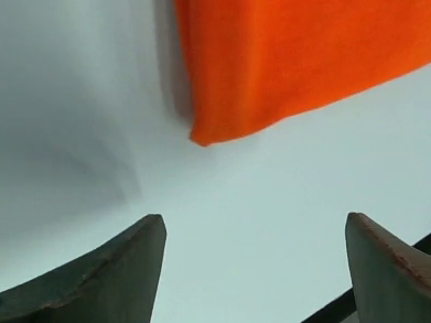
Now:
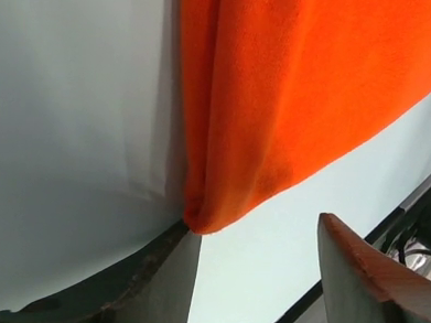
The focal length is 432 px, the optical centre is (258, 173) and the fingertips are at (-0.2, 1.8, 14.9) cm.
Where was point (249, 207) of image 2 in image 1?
[250, 129]
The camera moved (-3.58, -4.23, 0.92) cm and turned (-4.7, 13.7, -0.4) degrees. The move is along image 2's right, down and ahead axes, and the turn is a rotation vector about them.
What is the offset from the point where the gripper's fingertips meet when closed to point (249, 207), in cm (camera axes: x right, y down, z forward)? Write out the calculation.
Match in image 1: (250, 129)
Lens distortion: small
Without the rotation = (250, 129) rotated by (4.7, -13.7, 0.4) degrees = (144, 90)
Parallax in y = 90 - 207 = -117 px
Pixels from centre = 90 - 173 = -83 px
Depth = (focal length · move down - pixels from centre · move ahead) / parallax = (432 · (-4.23) - (-83) · 0.92) / (-117) = (-1827.36 - (-76.36)) / (-117) = -1751 / (-117) = 15.0 cm
Right of the camera = (x - centre x) · depth / focal length = (249 - 258) · 15.0 / 432 = -0.3 cm
Down from the camera = (y - centre y) · depth / focal length = (207 - 173) · 15.0 / 432 = 1.2 cm
From the fingertips = (right, down, depth) - fingertips = (-0.3, 1.2, 15.0) - (-0.2, 1.8, 14.9) = (-0.1, -0.6, 0.1) cm
Between the fingers? yes
